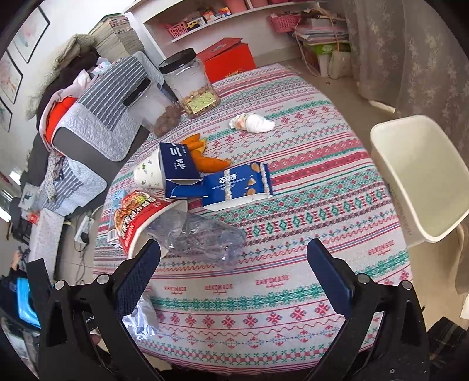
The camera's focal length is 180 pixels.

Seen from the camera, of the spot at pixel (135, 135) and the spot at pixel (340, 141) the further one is the spot at pixel (135, 135).
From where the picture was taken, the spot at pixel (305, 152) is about 26.7 centimeters away.
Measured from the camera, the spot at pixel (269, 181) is 26.1 centimeters away.
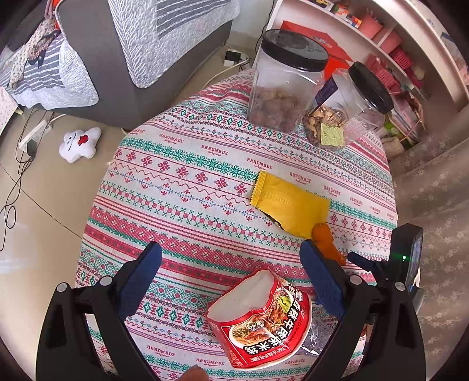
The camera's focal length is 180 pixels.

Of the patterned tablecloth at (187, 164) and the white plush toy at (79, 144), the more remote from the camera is the white plush toy.
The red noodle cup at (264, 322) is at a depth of 14.0 centimeters.
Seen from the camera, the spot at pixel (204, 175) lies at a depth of 25.1 centimeters.
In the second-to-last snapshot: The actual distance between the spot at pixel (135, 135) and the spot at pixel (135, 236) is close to 65.7 centimeters.
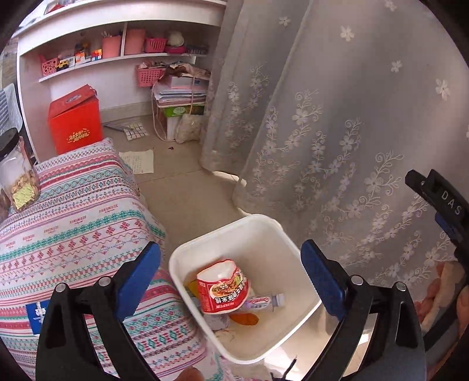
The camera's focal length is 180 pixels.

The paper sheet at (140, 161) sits 76.0 centimeters from the camera.
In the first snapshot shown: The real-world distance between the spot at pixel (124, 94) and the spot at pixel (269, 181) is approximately 79.4 centimeters.
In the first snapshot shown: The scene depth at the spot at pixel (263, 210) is 24.7 centimeters.
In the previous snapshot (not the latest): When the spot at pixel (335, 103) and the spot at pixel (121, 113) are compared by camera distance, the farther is the spot at pixel (121, 113).
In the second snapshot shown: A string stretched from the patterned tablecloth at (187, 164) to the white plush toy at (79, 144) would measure 47.8 centimeters.
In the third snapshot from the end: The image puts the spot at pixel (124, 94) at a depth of 63.1 centimeters.
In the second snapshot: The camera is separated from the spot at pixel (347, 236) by 26.9 centimeters.
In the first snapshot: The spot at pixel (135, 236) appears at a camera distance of 20.7 centimeters.
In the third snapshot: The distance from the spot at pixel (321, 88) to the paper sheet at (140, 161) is 76.9 centimeters.
